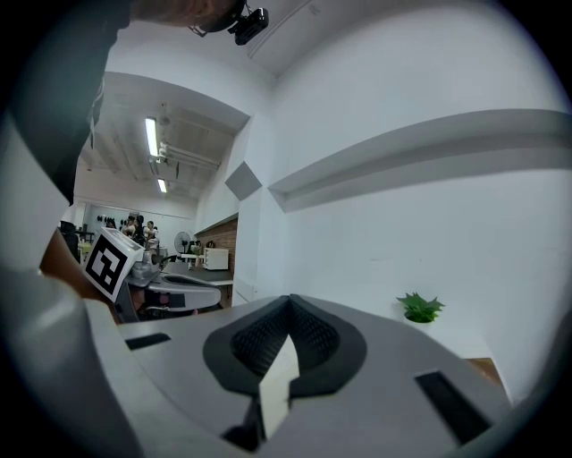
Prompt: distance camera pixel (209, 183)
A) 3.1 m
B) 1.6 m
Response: A

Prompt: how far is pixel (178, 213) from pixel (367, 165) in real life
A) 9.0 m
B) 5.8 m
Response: B

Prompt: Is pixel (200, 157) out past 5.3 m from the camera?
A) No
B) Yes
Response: A

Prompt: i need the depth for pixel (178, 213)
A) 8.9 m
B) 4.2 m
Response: B

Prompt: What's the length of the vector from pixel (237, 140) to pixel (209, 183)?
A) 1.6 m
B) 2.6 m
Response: B

